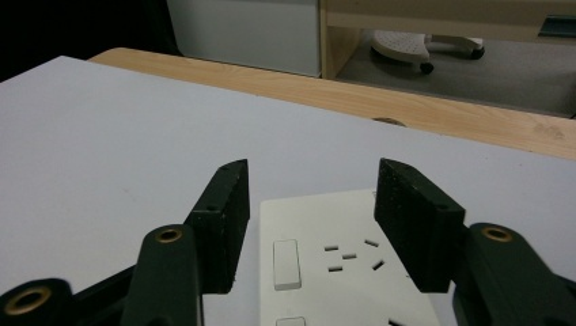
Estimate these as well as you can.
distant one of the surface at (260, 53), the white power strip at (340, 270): the surface at (260, 53)
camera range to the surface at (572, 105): 50.4 in
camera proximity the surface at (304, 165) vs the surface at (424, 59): the surface at (304, 165)
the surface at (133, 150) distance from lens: 11.6 in
